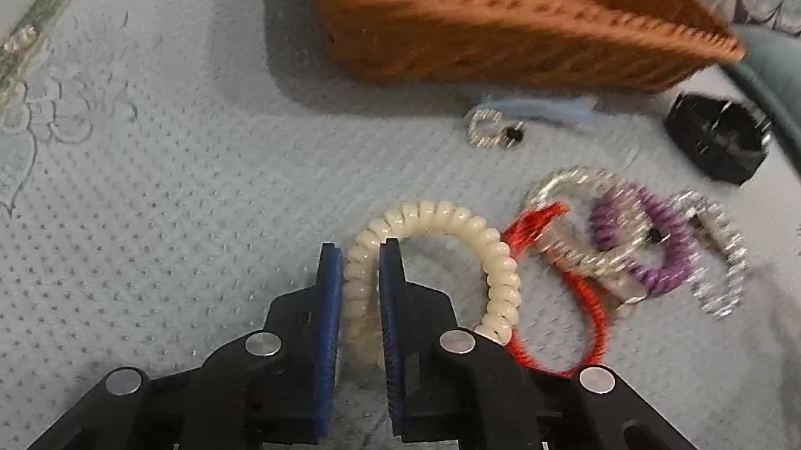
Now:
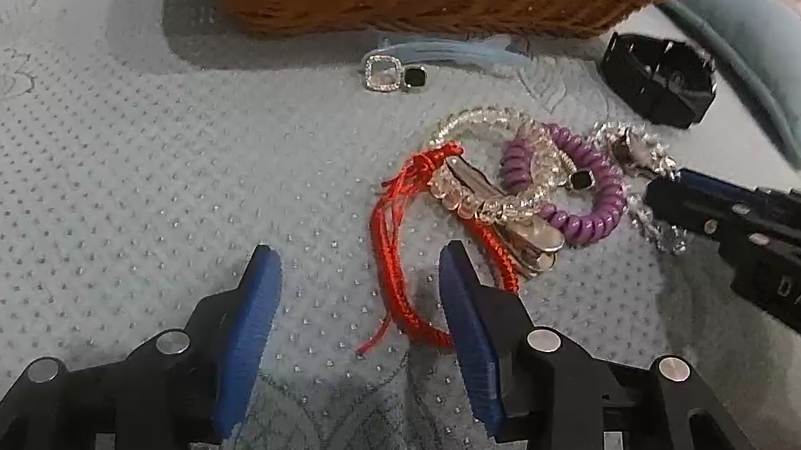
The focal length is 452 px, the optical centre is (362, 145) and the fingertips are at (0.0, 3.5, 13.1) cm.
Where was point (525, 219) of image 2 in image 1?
[614, 273]
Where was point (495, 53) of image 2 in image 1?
[583, 113]
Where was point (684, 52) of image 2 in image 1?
[741, 113]
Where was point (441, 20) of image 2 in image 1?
[531, 76]
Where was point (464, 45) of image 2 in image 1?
[556, 104]
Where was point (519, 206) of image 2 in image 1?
[611, 262]
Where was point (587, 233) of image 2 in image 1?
[661, 286]
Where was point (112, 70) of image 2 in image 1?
[221, 107]
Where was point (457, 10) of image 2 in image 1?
[547, 68]
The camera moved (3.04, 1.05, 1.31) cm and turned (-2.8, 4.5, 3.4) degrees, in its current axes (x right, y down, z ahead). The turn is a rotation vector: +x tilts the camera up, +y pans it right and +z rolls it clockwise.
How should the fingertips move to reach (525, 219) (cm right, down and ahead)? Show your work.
Match in image 1: (614, 273)
Lens distortion: too large to triangulate
Estimated depth ≈ 13.8 cm
Right of the camera ≈ 5.3 cm
Down from the camera ≈ 2.4 cm
Offset = (right, down, depth) − fingertips = (5.3, 2.4, 13.8) − (0.0, 3.5, 13.1) = (5.3, -1.1, 0.7) cm
Between the fingers? no
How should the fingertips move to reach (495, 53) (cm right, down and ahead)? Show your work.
Match in image 1: (583, 113)
Lens distortion: too large to triangulate
Estimated depth ≈ 20.6 cm
Right of the camera ≈ 6.4 cm
Down from the camera ≈ -4.4 cm
Offset = (right, down, depth) − fingertips = (6.4, -4.4, 20.6) − (0.0, 3.5, 13.1) = (6.4, -7.9, 7.5) cm
Between the fingers? no
